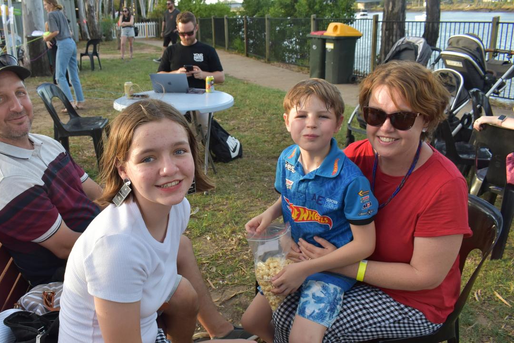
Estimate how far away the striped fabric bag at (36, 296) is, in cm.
207.4
